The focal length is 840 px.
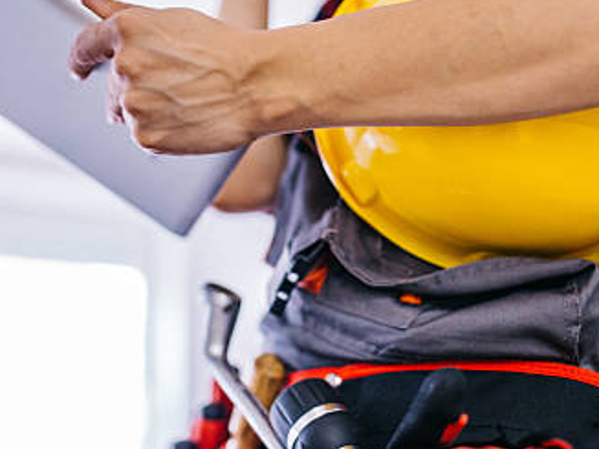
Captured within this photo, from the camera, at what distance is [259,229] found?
2.28m

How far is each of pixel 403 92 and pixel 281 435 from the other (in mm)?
266

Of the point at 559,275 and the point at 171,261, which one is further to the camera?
the point at 171,261

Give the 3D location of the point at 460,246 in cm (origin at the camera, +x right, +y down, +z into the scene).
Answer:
(12, 2, 60)

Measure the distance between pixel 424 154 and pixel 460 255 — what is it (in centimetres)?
10

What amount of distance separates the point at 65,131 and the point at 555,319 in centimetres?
44

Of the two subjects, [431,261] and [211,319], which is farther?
[211,319]

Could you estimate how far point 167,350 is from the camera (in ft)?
12.5

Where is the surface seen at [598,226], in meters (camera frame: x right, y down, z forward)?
(0.20, 0.00, 0.56)

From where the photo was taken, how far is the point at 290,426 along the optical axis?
0.55 metres

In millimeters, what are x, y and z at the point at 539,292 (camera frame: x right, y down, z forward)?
(155, 44, 536)

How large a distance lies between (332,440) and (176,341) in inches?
132

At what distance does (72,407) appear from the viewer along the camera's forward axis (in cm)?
352

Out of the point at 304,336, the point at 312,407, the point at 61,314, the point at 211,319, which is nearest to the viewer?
the point at 312,407

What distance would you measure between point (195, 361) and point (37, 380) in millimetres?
654

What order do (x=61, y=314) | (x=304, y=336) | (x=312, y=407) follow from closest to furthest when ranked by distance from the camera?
1. (x=312, y=407)
2. (x=304, y=336)
3. (x=61, y=314)

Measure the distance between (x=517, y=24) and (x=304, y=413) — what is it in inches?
10.6

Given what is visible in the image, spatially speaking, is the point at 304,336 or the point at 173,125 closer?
the point at 173,125

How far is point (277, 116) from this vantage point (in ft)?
1.52

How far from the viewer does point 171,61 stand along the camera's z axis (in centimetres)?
46

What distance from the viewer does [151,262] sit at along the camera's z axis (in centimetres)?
399

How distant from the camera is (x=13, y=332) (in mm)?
3594

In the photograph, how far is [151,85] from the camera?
0.46 metres
